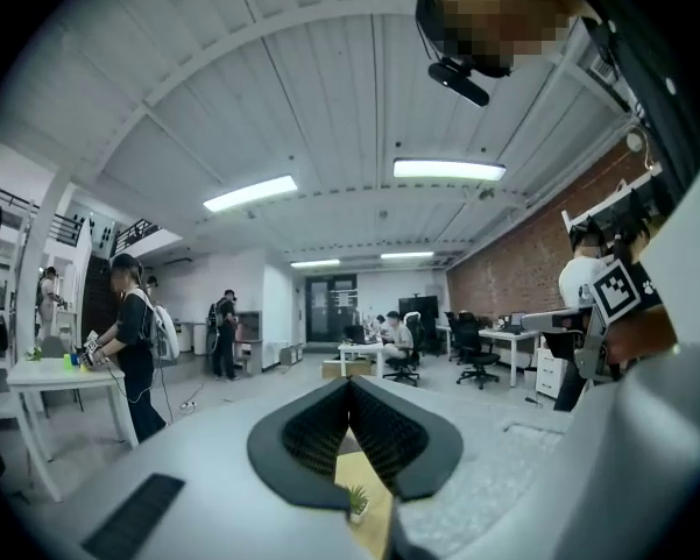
(1) What is the depth value of the spot at (417,289), in meters? No need to be exact. Number only.
Solution: 5.4
(2) I need to know which is nearer the camera, the spot at (260,192) or the spot at (298,249).
Solution: spot at (260,192)
(3) Estimate the camera's range to the spot at (488,228). Use meters. No need to be exact. Number only.
Solution: 3.4
(4) Distance of the spot at (447,208) from the lens, in meters? No need to be exact. Number only.
Solution: 2.9
(5) From this vantage point, how far off is the spot at (329,181), in meters? No need to be exact. Number only.
Solution: 2.3
(6) Measure how far the spot at (417,289) and the spot at (260,192) are from each other. Use meters. No need to be exact. Number only.
Solution: 5.0
(7) What is the direct line distance between the spot at (200,203) and the spot at (447,208), in meters? No need to be exact. Number only.
Solution: 4.3
